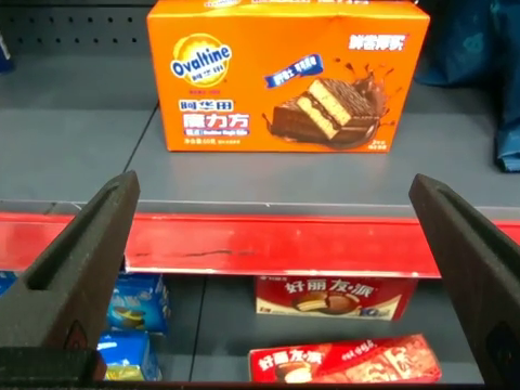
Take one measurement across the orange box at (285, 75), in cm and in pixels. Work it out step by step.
Actual size ~ 18.4 cm
Endpoints: (156, 74), (411, 76)
Size in the image = sqrt((411 - 156)**2 + (76 - 74)**2) = 255 px
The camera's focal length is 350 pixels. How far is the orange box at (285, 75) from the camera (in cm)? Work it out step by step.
Depth = focal length * actual size / size in the image = 350 * 18.4 / 255 = 25.3 cm
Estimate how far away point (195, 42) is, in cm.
24.1
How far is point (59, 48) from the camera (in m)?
0.458
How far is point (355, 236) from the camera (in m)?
0.239
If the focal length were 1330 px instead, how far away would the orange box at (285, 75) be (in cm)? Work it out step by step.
Depth = focal length * actual size / size in the image = 1330 * 18.4 / 255 = 96.0 cm
